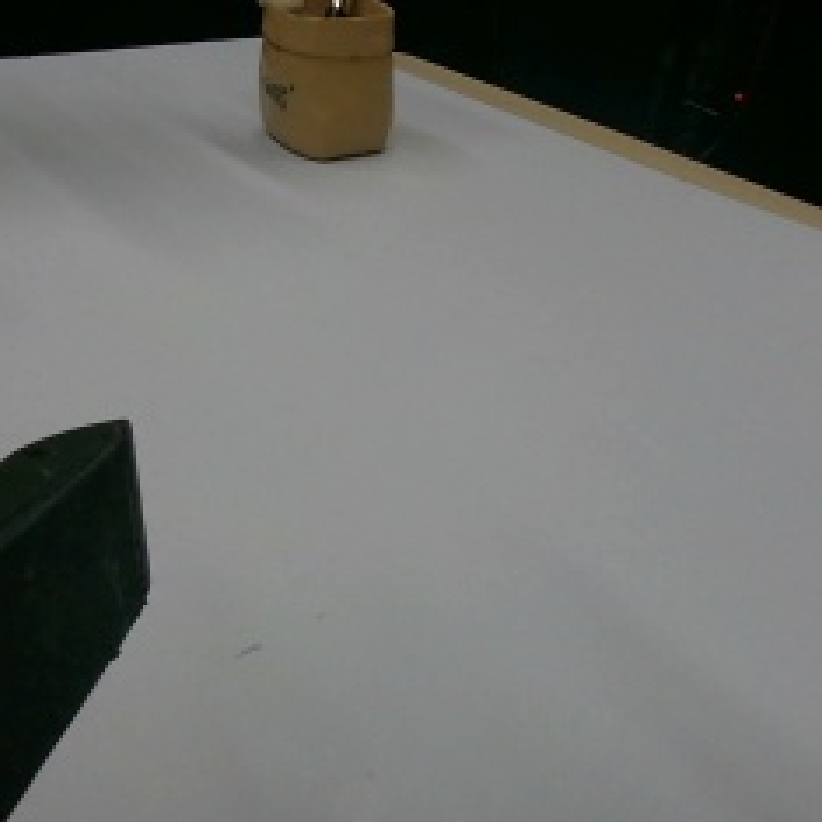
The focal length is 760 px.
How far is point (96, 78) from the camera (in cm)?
52.9
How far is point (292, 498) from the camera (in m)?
0.220
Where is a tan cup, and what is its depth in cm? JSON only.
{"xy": [327, 99], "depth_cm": 41.7}
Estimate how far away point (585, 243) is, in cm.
38.1
